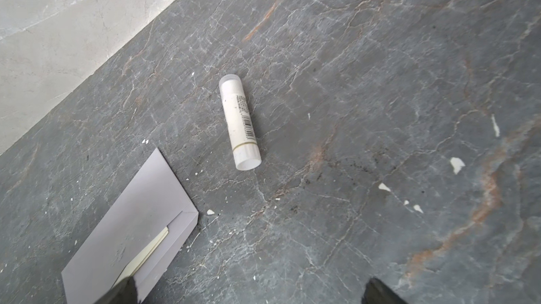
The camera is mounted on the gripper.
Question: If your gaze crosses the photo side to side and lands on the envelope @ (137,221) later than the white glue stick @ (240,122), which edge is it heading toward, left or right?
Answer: Left

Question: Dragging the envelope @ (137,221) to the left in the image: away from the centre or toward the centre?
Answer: Away from the centre

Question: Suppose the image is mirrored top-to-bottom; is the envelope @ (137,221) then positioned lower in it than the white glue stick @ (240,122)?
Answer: No

